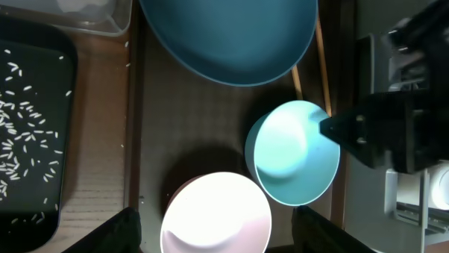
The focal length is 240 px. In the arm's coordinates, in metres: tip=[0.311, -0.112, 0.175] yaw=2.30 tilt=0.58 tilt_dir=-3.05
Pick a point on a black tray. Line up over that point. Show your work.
Black tray: pixel (36, 42)
Going straight down, the gripper lands at: (152, 163)
Error right in the image ≈ -0.106 m
Error up in the image ≈ 0.115 m
Image right, in the arm's axes = (cos(yaw), sin(yaw)) = (cos(2.30), sin(2.30)) = (-0.666, 0.746)
Image up, in the arm's axes = (-sin(yaw), cos(yaw)) = (-0.746, -0.666)
Move = error right × image right + error up × image up = -0.106 × (-0.666, 0.746) + 0.115 × (-0.746, -0.666) = (-0.015, -0.156) m
New position = tip + move = (0.311, -0.112) + (-0.015, -0.156) = (0.296, -0.268) m
Distance to move = √((-0.015)² + (-0.156)²) = 0.157 m
Already lined up (within 0.02 m)? 0.157 ≥ 0.02, so no
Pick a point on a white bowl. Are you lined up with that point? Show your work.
White bowl: pixel (216, 226)
Going straight down, the gripper lands at: (152, 163)
Error right in the image ≈ 0.074 m
Error up in the image ≈ -0.075 m
Image right, in the arm's axes = (cos(yaw), sin(yaw)) = (cos(2.30), sin(2.30)) = (-0.666, 0.746)
Image up, in the arm's axes = (-sin(yaw), cos(yaw)) = (-0.746, -0.666)
Move = error right × image right + error up × image up = 0.074 × (-0.666, 0.746) + (-0.075) × (-0.746, -0.666) = (0.007, 0.105) m
New position = tip + move = (0.311, -0.112) + (0.007, 0.105) = (0.318, -0.007) m
Distance to move = √(0.007² + 0.105²) = 0.105 m
Lined up (within 0.02 m)? 0.105 ≥ 0.02, so no
